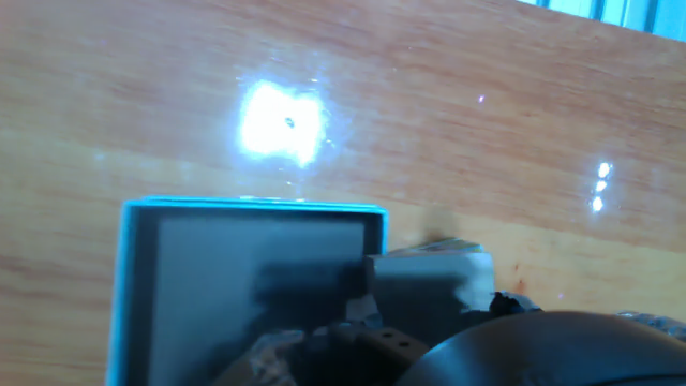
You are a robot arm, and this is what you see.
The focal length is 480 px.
Input: Estimate the distance between the camera and pixel (362, 78). A rough figure will do. Tell me briefly.
Output: The z-distance from the camera to pixel (362, 78) is 35 centimetres.
Input: Find the distance between pixel (651, 281) and the camera. A rough figure will do. Answer in a sentence.
Output: From the viewpoint of this photo, pixel (651, 281) is 38 centimetres away.
Input: what is distance of pixel (481, 121) to the camera
A rough figure will do. Tell me briefly.
Output: Pixel (481, 121) has a depth from the camera of 36 centimetres.
Input: Pixel (205, 94) is how far from the camera? A rough figure will do. Tell me briefly.
Output: Pixel (205, 94) has a depth from the camera of 34 centimetres.
Input: Work out how far pixel (288, 308) is from the camera's viewpoint. A rough figure will do. Answer in a sentence.
Output: From the look of it, pixel (288, 308) is 34 centimetres from the camera.
